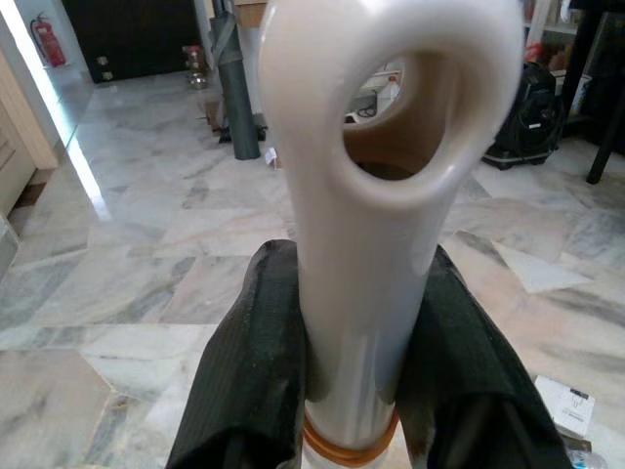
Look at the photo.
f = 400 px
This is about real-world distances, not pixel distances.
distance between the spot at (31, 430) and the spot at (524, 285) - 52.7 in
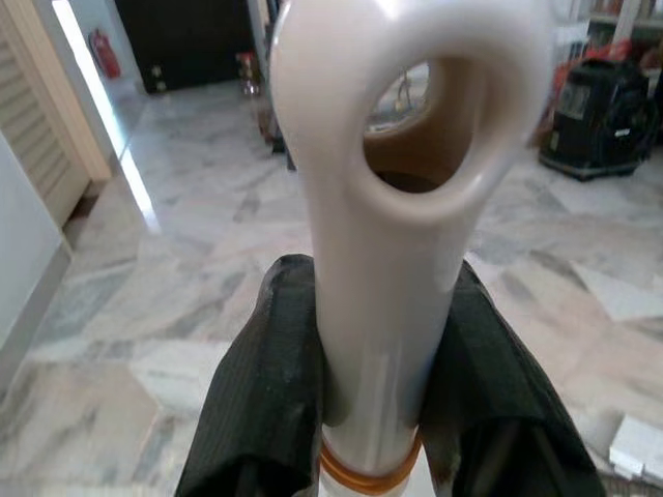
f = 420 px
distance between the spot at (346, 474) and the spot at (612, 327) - 48.2 in
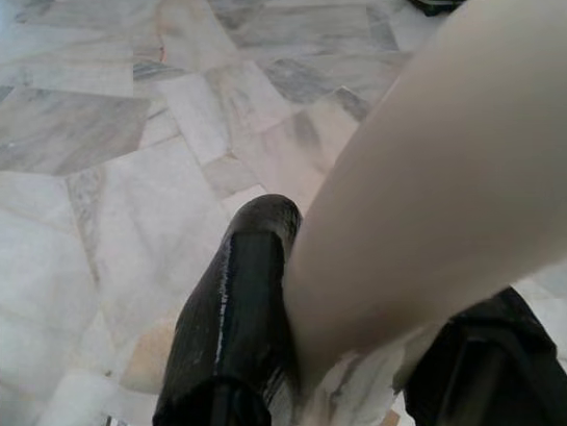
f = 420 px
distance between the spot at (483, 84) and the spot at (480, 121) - 0.2 in
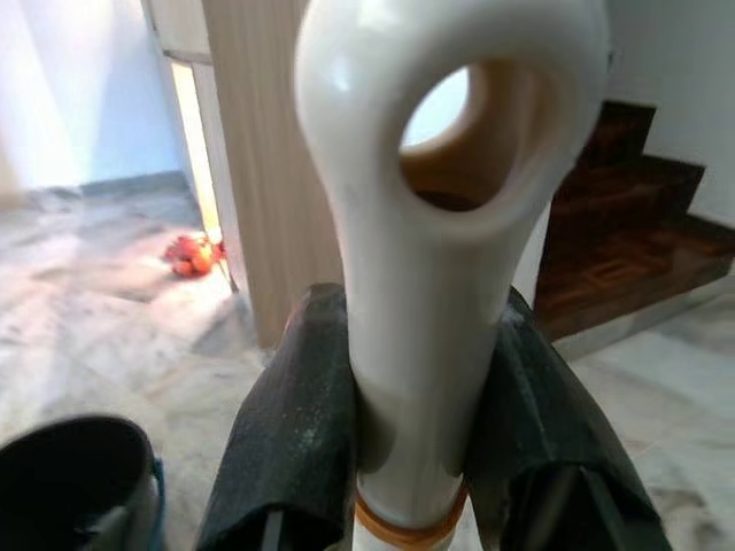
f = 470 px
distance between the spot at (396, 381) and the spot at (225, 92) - 43.2 in
